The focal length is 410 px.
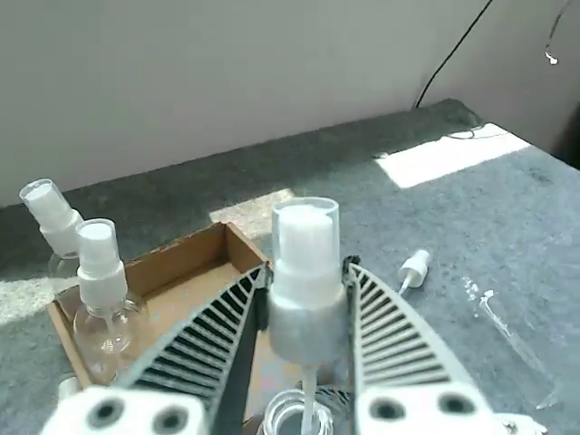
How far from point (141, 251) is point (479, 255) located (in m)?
0.34

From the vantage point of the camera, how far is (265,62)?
1.570 ft

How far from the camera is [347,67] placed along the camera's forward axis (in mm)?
551

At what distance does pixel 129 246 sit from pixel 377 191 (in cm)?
28.1

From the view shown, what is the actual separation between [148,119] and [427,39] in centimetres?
41.6

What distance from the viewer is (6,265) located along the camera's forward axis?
361 mm

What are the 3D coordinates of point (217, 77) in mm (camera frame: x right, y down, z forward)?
(-80, -156, 458)

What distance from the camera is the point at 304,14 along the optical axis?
1.536ft

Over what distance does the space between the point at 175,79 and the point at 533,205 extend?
0.44 m

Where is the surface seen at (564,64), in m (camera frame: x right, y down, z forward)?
(0.580, -0.322, 0.861)

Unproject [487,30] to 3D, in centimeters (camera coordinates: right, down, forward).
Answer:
(31.7, -30.0, 65.7)

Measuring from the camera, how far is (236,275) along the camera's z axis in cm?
36.9

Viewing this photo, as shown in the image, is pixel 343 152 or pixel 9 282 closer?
pixel 9 282

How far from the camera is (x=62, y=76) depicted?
37.5 cm

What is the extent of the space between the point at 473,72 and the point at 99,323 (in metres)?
0.71

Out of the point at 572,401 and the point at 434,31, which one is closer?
the point at 572,401

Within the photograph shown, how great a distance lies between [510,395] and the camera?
30.6 cm

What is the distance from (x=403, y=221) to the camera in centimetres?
44.9

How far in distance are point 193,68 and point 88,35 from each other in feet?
0.34

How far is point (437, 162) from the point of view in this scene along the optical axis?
0.55 meters

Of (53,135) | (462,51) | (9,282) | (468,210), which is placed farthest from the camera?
(462,51)

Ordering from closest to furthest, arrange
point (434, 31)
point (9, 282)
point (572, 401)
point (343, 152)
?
point (572, 401) → point (9, 282) → point (343, 152) → point (434, 31)

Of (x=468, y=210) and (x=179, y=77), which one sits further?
(x=468, y=210)
